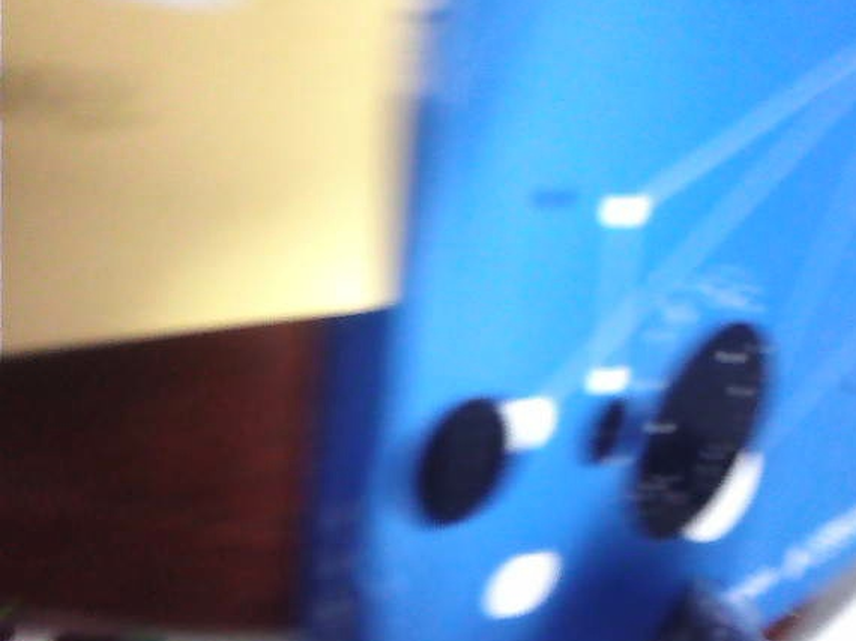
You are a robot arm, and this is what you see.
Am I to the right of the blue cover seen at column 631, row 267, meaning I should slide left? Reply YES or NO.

NO

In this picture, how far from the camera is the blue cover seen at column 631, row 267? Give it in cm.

6.8

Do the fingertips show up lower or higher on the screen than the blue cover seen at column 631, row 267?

lower

